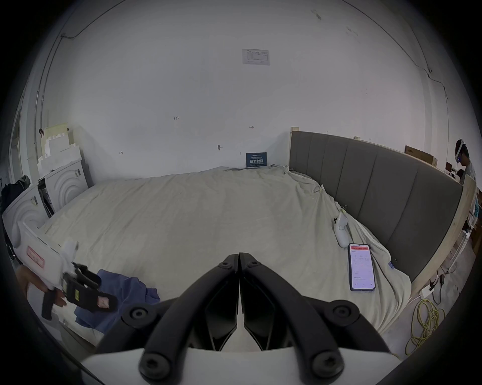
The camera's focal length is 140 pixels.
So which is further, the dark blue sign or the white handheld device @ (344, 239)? The dark blue sign
